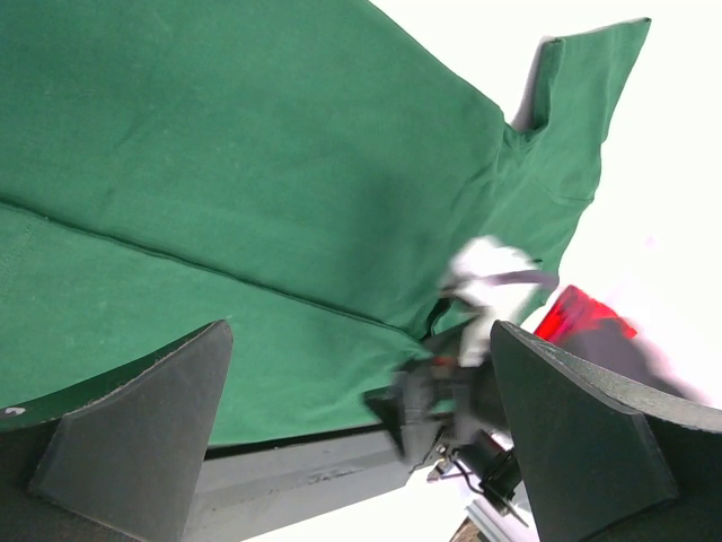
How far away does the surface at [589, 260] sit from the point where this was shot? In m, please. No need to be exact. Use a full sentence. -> Seen from the camera, the surface at [589, 260] lies at a depth of 0.68 meters.
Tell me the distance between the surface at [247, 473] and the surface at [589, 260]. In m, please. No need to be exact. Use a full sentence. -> As the crow flies, the surface at [247, 473] to the surface at [589, 260] is 0.57 meters.
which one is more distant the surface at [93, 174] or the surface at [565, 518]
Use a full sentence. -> Of the surface at [93, 174] and the surface at [565, 518], the one sitting further away is the surface at [93, 174].
